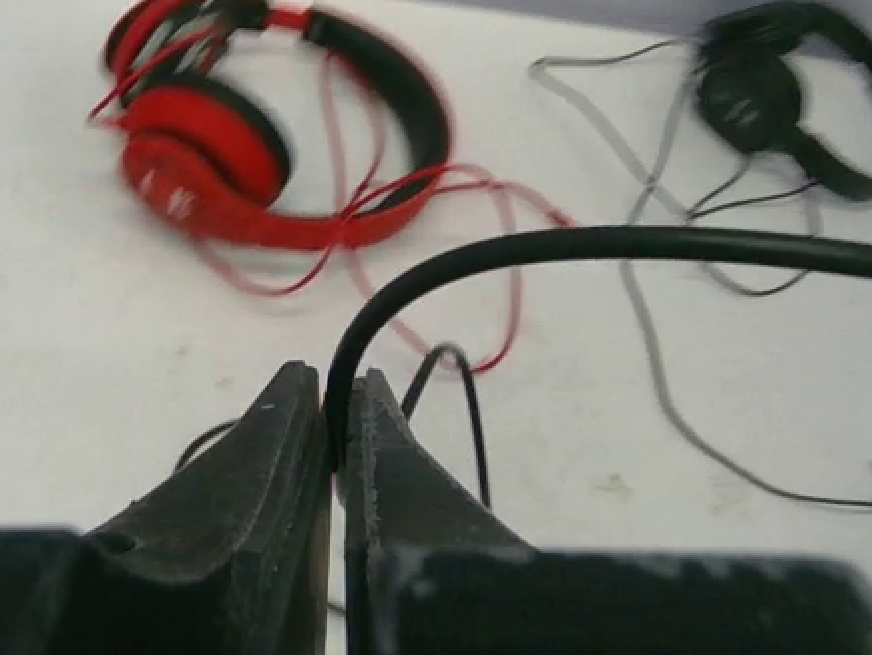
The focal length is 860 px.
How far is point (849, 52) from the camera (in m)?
0.660
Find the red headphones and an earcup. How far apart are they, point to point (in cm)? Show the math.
Red headphones: at (206, 160), depth ≈ 42.6 cm
Earcup: at (188, 110), depth ≈ 42.1 cm
Gap across the image ≈ 2.5 cm
Depth gap = 42.6 - 42.1 = 0.5 cm
Total distance = √(gap across the image² + depth gap²) = √(2.5² + 0.5²) = 2.5 cm
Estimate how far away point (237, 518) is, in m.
0.082
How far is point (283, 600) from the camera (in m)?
0.080
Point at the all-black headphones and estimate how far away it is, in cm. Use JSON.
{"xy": [749, 84], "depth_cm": 56.4}
